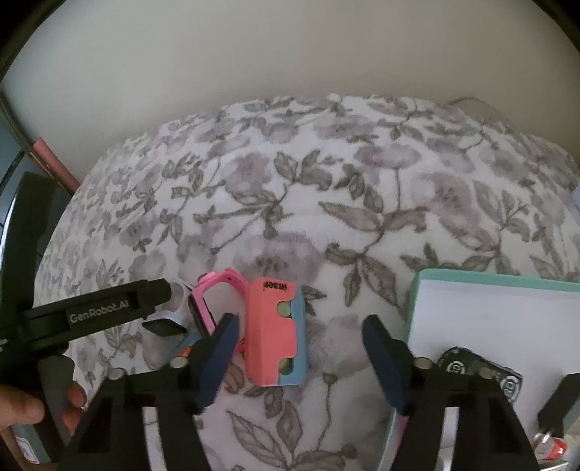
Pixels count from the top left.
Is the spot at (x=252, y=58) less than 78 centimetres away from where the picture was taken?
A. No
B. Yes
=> B. Yes
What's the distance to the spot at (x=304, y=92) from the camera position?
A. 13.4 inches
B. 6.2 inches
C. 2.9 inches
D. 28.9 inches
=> A. 13.4 inches
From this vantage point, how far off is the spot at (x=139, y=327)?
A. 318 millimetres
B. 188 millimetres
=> B. 188 millimetres
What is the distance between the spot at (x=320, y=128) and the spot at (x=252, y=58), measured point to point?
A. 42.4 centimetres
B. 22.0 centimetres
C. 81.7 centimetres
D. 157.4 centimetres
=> B. 22.0 centimetres
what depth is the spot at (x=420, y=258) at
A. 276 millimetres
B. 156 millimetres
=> B. 156 millimetres
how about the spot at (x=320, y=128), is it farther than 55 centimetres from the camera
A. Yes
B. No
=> B. No
